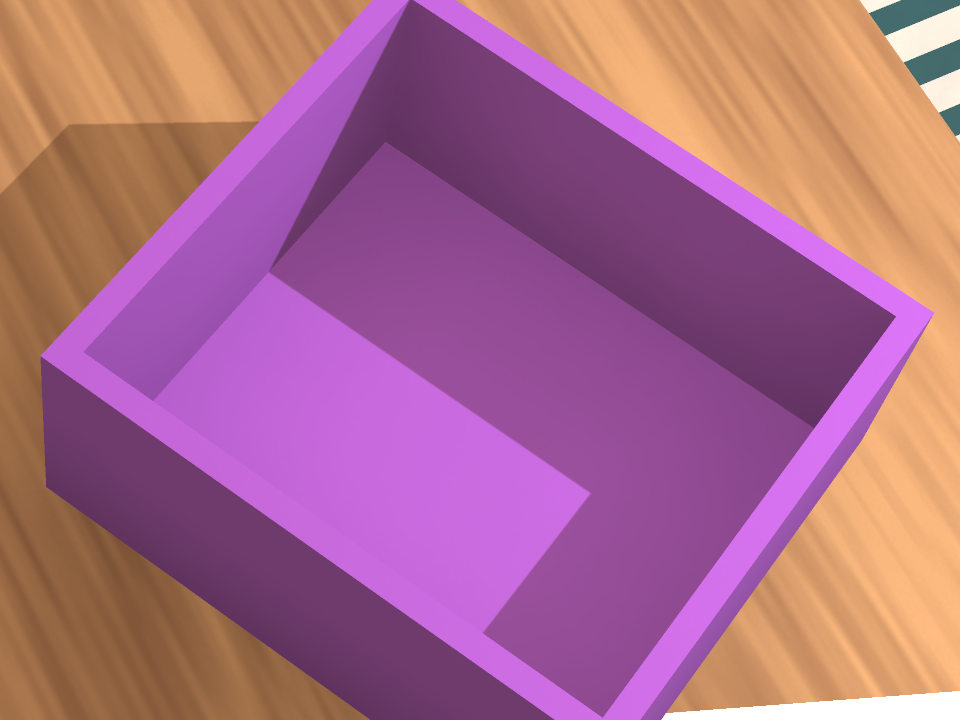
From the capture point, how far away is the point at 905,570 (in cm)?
57.8

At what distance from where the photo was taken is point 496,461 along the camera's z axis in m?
0.574

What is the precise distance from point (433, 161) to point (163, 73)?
67 millimetres

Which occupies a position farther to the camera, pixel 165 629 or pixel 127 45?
pixel 127 45

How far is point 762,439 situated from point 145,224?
14.6cm

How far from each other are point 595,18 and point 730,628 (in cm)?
15.8

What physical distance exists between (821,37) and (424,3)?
0.412 ft

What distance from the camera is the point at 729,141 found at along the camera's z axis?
2.051ft

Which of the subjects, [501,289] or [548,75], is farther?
[501,289]

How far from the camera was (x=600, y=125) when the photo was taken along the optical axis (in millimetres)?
552

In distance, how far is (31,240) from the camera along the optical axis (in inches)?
23.20

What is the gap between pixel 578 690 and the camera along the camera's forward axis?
55.2 centimetres

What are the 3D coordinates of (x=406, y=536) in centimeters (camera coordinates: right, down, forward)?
(-1.6, 3.7, 56.3)

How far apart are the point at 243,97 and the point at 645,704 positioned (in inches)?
7.65

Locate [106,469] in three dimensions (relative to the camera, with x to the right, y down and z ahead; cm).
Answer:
(-7.5, 2.2, 53.3)

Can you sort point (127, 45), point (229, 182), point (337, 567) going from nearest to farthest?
point (337, 567) < point (229, 182) < point (127, 45)

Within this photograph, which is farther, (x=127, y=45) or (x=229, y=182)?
(x=127, y=45)

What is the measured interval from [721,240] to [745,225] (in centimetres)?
1.1

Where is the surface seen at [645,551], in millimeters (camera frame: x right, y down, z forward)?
(35, 41, 569)

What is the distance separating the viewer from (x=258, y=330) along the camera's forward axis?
0.582 meters

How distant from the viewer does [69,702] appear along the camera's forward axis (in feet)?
1.772

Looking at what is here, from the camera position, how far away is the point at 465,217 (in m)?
0.602

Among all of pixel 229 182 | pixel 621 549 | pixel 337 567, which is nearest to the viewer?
pixel 337 567
